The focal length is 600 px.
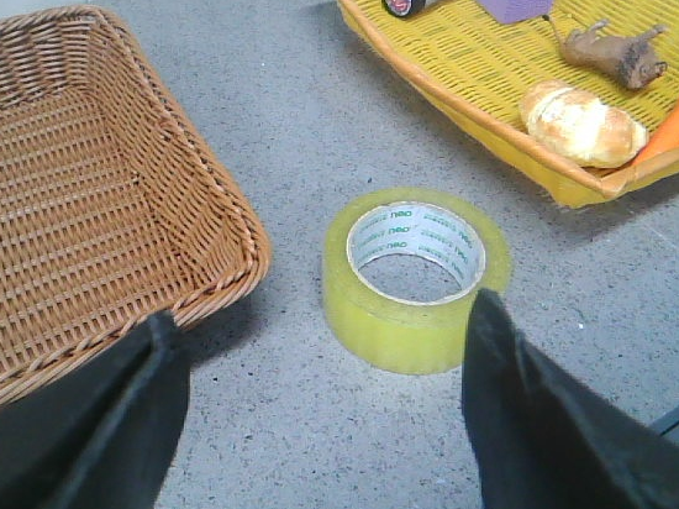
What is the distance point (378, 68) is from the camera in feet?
1.869

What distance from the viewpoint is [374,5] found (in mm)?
619

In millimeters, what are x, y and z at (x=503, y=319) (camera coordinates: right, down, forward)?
(29, 11, 107)

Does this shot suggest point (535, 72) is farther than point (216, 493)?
Yes

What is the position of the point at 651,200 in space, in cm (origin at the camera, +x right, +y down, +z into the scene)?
(23.3, -4.0, 45.5)

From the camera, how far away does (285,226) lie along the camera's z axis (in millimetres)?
430

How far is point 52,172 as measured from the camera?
17.37 inches

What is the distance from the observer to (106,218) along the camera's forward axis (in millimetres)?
414

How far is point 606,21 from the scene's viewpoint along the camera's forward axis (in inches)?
23.03

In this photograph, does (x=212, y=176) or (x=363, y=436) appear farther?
(x=212, y=176)

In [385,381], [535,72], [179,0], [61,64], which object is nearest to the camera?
[385,381]

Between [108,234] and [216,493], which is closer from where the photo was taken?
[216,493]

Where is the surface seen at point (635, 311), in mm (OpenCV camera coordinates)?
(187, 36, 388)

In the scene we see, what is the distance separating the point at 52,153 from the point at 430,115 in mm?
305

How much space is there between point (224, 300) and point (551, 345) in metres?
0.200

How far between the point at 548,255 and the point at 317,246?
159 mm

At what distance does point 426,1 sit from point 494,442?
0.575 metres

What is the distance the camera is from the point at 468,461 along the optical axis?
12.72 inches

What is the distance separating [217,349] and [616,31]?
0.497 m

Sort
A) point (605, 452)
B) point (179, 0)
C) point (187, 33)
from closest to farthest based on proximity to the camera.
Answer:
point (605, 452)
point (187, 33)
point (179, 0)

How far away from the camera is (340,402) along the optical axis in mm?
343

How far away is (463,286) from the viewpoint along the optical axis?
39.5 cm

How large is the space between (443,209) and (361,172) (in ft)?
0.364
